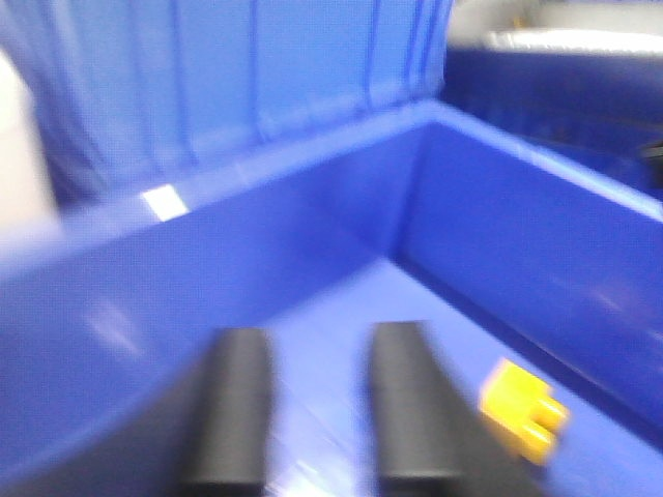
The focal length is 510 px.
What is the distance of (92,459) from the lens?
0.068 metres

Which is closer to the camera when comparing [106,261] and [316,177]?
[106,261]

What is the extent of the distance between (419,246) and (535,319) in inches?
5.43

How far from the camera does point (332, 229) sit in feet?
1.564

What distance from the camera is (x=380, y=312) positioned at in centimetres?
51.0

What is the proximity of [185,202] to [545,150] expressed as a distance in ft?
1.518

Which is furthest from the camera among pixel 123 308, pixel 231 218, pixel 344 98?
pixel 344 98

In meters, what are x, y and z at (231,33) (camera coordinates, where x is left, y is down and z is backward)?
(0.066, -0.143, -0.381)

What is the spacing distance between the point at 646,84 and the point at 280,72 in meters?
0.373

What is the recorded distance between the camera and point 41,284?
1.010ft

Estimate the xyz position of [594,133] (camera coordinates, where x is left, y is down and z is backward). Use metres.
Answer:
(-0.306, -0.105, -0.576)

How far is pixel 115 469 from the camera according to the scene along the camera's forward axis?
6.5cm

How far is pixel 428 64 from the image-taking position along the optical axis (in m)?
0.572

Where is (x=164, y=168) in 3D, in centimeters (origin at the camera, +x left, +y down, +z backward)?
(12.1, -4.5, -39.8)

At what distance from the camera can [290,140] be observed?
475mm

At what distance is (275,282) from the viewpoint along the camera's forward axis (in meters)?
0.455

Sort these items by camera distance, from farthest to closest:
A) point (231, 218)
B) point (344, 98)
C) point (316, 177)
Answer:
point (344, 98)
point (316, 177)
point (231, 218)

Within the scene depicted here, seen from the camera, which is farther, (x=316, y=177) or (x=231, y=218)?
(x=316, y=177)

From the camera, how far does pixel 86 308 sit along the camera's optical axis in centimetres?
33.6

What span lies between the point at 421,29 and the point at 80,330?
0.426m

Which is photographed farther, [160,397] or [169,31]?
[169,31]

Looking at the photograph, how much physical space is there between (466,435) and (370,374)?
0.072 feet

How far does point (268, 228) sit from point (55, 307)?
0.164 m
